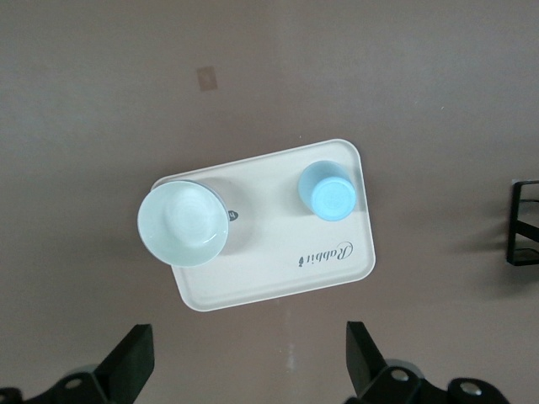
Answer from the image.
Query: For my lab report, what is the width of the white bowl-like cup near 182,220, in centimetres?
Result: I'd say 11.9 centimetres.
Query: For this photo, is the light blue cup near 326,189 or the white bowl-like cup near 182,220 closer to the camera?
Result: That's the light blue cup.
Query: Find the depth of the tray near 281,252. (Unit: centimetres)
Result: Its depth is about 50.1 centimetres.
